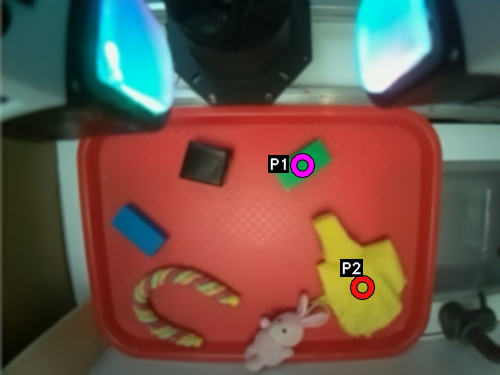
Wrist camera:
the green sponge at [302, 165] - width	2.9 cm.
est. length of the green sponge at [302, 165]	6.0 cm.
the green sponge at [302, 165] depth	27.9 cm.
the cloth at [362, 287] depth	27.9 cm.
